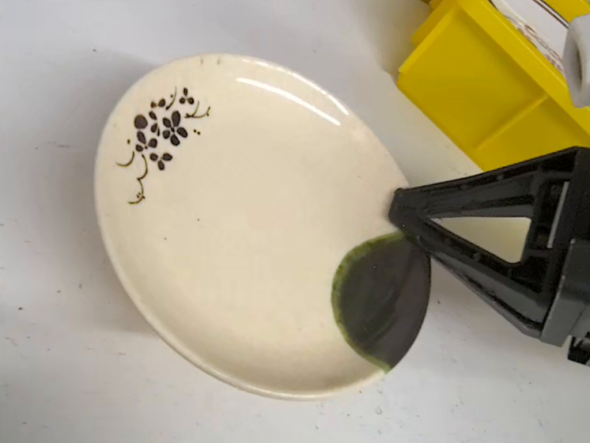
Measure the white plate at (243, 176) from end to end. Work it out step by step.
Real size: about 14.4 cm
Edge pixels: (210, 55), (308, 398)
Size in the image = sqrt((308 - 210)^2 + (398 - 55)^2) = 357 px
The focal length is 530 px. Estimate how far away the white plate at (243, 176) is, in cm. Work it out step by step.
Depth = focal length * real size / size in the image = 530 * 14.4 / 357 = 21.4 cm
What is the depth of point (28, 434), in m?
0.208
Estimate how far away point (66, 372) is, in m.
0.226
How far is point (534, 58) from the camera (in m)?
0.411
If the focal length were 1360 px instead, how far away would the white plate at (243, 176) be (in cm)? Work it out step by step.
Depth = focal length * real size / size in the image = 1360 * 14.4 / 357 = 54.9 cm
